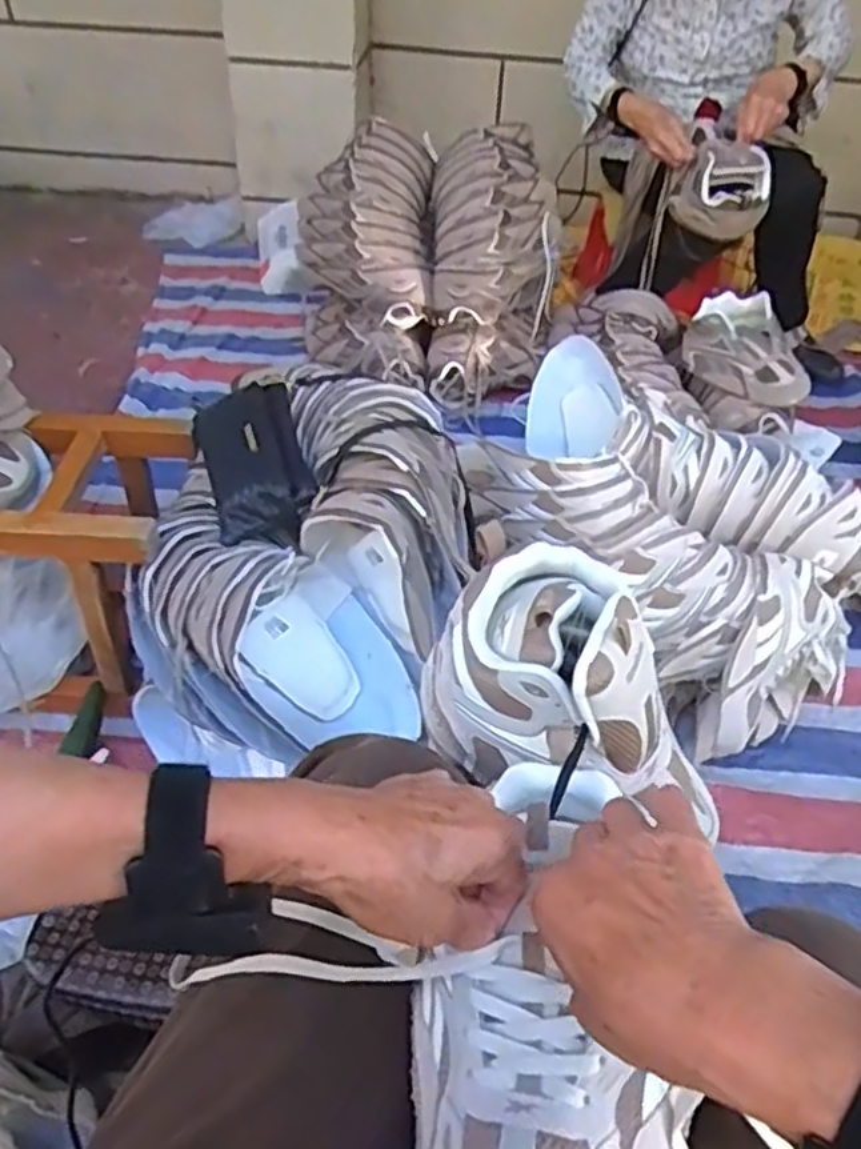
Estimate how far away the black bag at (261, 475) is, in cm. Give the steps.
Endpoints: (237, 388), (284, 548)
Physical span: about 19.3 cm
Span in the image = sqrt((284 - 237)^2 + (548 - 388)^2) = 167 px
Focal length: about 830 px
Distance from the camera = focal length * physical span / span in the image = 830 * 19.3 / 167 = 95.9 cm
